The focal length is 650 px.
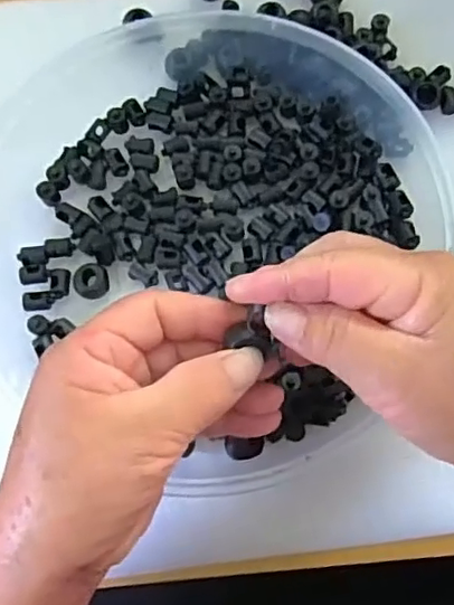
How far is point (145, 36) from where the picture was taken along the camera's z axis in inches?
14.62

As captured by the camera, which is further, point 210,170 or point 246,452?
point 210,170

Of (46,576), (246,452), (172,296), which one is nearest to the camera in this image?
(46,576)

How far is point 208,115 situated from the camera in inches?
13.92

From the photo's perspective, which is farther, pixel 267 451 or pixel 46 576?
pixel 267 451

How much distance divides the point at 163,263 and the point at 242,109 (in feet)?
0.32

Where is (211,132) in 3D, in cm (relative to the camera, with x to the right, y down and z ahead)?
(-0.8, -9.2, 35.1)

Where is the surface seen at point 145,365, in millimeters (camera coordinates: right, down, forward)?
(-30, 23, 244)

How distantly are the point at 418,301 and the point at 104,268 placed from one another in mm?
178

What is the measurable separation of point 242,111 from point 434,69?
4.34 inches

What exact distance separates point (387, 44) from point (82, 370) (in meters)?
0.26

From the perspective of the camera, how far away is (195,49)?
366mm

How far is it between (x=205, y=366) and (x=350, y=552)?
0.16m

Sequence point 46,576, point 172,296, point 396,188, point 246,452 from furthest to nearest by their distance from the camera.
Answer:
1. point 396,188
2. point 246,452
3. point 172,296
4. point 46,576

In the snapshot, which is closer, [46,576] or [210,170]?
[46,576]

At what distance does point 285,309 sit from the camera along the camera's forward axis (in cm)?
23.3

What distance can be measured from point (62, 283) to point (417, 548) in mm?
222

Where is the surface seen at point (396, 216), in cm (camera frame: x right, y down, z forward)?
(8.6, -4.4, 32.2)

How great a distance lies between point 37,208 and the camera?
0.35 metres

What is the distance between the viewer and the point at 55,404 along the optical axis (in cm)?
22.0

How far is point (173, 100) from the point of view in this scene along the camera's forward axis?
1.175 feet

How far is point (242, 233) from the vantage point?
33.2 centimetres

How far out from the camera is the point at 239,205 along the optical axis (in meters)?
0.34
